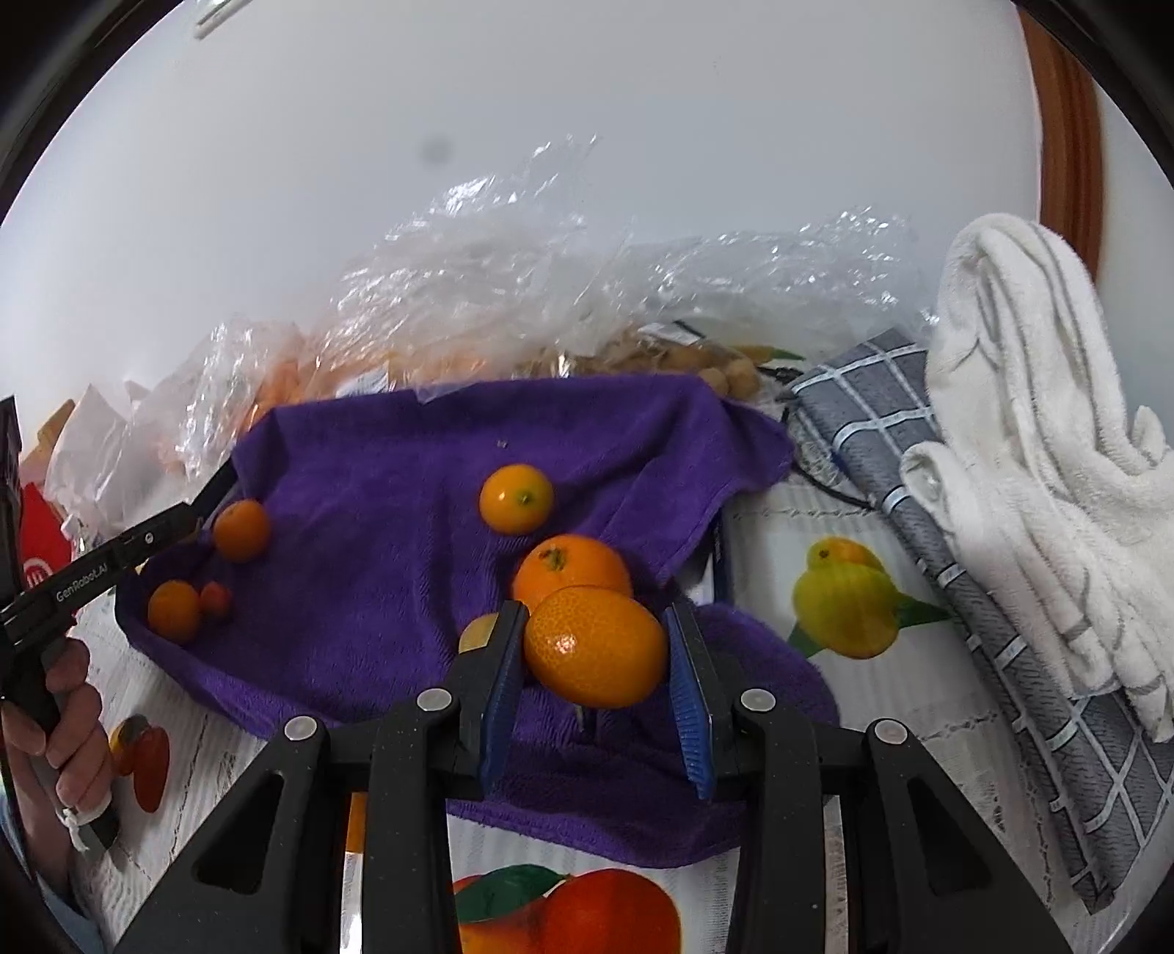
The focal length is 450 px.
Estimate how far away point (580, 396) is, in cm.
24.6
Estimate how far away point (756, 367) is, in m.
0.289
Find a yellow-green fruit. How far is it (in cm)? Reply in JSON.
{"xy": [845, 604], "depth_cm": 16.5}
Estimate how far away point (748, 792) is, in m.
0.062
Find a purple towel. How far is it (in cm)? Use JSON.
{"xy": [381, 561], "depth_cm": 20.4}
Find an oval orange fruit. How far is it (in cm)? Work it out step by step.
Position in the image: (596, 647)
Endpoints: (526, 632), (666, 663)
Apparent size = √((666 − 526)² + (663 − 632)²) = 143 px
True size ≈ 3.4 cm
Depth = focal length × true size ÷ apparent size = 450 × 3.4 ÷ 143 = 10.7 cm
